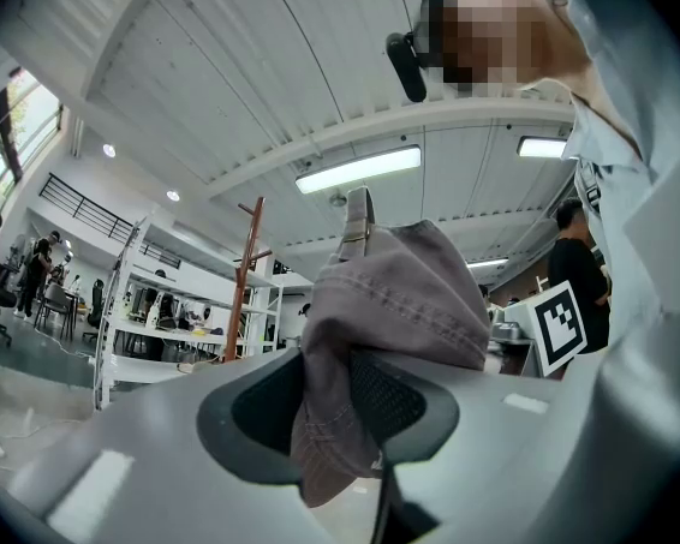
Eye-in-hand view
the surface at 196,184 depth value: 1.9 meters
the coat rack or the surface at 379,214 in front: the coat rack
